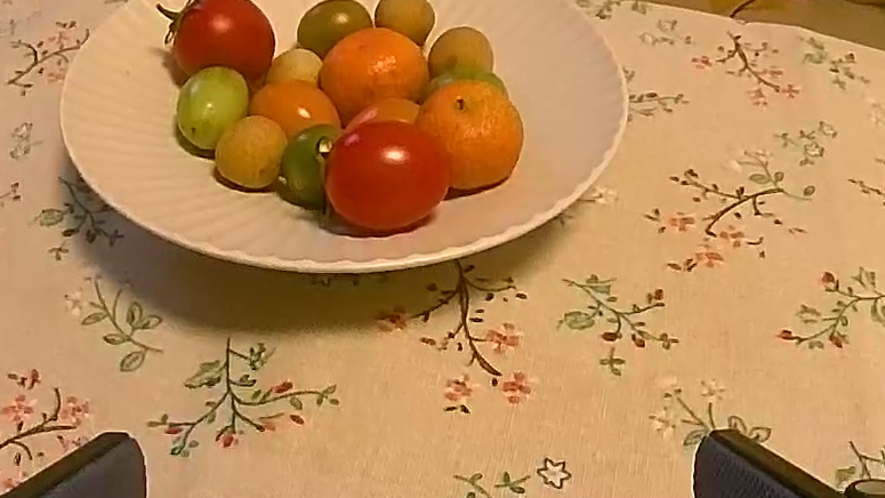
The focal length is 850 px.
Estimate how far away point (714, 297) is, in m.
0.28
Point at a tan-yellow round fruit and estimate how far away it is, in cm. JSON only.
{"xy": [251, 147], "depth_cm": 28.1}
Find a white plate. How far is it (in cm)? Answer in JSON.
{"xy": [555, 64], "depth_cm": 32.6}
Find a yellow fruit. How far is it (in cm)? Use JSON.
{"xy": [460, 49], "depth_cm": 31.9}
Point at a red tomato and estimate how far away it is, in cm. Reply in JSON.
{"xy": [384, 173], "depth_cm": 24.9}
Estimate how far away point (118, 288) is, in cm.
28.1
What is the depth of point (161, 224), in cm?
24.3
